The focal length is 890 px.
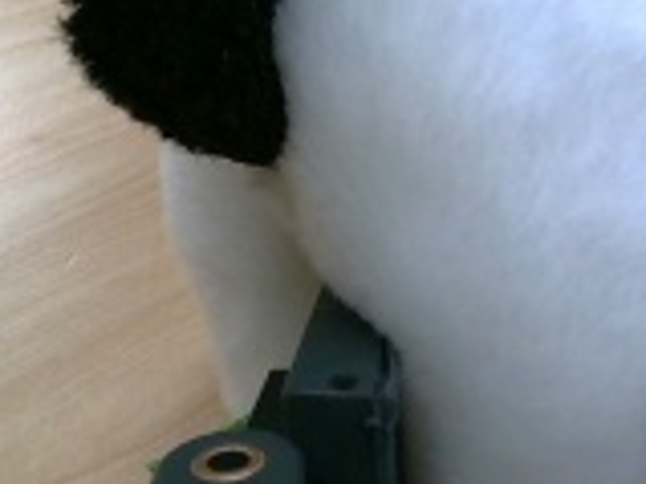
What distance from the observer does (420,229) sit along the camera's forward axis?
0.265 feet

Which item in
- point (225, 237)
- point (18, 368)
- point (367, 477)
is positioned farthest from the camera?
point (18, 368)

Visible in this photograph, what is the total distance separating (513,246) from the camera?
3.04 inches

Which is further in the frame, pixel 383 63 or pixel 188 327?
pixel 188 327

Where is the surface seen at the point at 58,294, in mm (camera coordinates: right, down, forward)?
(-56, 12, 202)

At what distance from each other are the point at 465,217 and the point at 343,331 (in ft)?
0.06

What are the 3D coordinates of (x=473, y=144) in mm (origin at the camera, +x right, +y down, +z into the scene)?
(15, -9, 84)

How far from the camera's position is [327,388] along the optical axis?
0.255 ft

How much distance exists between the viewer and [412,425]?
92 millimetres

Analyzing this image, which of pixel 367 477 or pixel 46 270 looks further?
pixel 46 270

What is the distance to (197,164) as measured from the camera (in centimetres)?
10.7

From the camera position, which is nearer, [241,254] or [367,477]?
[367,477]

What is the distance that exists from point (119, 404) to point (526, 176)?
12.8 cm

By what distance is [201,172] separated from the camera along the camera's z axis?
0.349ft

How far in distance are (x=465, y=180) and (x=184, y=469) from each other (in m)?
0.03

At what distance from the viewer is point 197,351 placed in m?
0.19

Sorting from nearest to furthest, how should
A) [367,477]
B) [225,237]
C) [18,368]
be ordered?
[367,477] < [225,237] < [18,368]

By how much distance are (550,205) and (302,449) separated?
31mm

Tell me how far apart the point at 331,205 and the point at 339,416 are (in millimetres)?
21

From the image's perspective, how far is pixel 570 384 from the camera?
0.266 feet

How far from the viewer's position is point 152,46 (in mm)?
83

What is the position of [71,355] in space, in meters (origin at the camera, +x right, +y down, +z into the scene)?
(-0.051, 0.024, 0.191)
